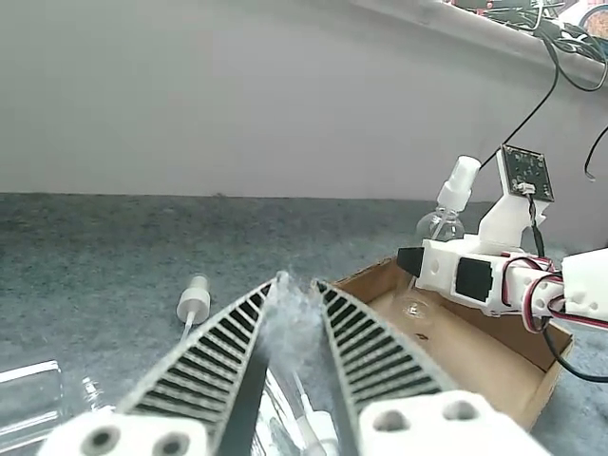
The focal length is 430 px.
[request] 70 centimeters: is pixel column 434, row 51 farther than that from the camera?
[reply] nope
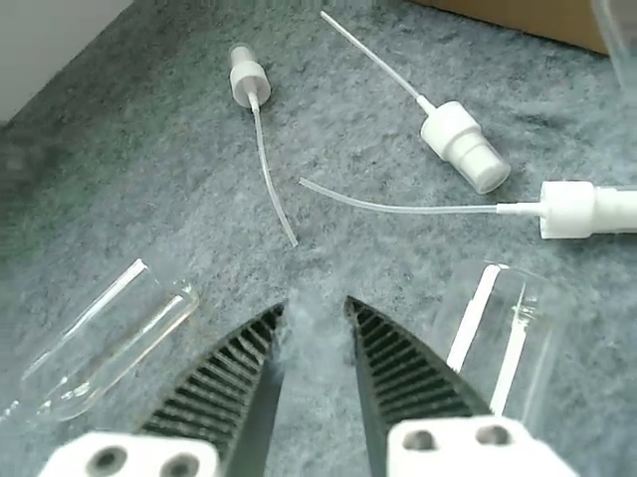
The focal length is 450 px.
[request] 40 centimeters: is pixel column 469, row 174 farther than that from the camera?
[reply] nope
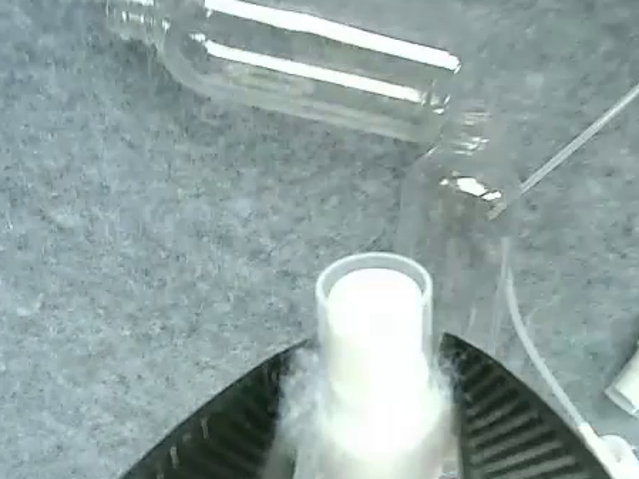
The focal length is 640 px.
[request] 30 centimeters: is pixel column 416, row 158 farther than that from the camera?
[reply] nope
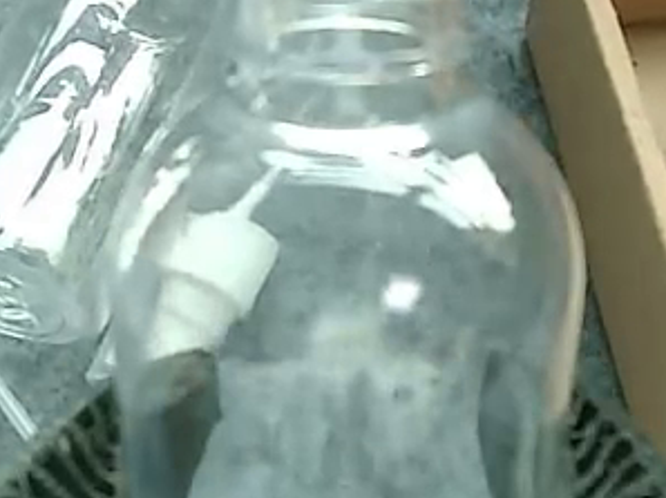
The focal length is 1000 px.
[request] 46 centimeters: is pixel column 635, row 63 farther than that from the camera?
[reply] nope
